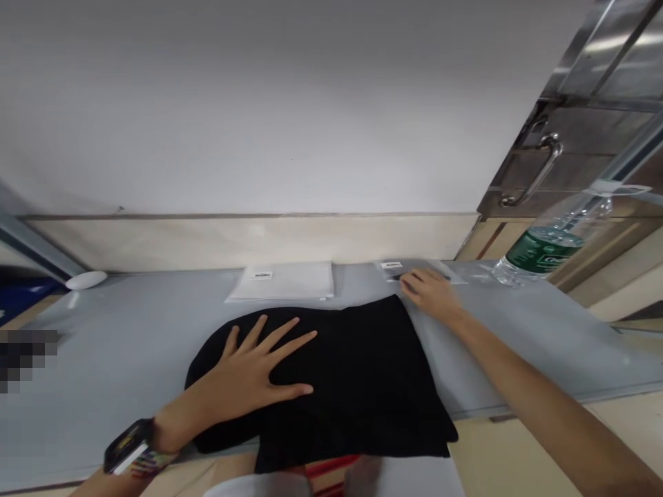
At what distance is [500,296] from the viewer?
462 millimetres

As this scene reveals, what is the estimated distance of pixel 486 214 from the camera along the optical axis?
31.46 inches

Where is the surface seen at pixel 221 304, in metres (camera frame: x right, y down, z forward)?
(-0.224, 0.154, 0.481)

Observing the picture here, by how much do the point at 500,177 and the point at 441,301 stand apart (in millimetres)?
556

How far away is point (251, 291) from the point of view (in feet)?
1.624

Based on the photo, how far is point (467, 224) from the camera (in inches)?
19.23

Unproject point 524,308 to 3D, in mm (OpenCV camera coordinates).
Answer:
(431, 176, 437)

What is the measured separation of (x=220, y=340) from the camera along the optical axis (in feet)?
1.249

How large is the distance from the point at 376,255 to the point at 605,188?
1.485ft

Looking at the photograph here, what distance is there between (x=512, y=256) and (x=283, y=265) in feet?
1.795

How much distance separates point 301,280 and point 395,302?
21.9cm

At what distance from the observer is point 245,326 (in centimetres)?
40.8

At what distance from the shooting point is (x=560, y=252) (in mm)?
388

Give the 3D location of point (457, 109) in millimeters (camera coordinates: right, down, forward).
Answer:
(253, -367, 409)

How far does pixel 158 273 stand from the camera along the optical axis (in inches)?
23.41

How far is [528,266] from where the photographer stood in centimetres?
43.7

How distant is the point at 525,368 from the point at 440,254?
365mm
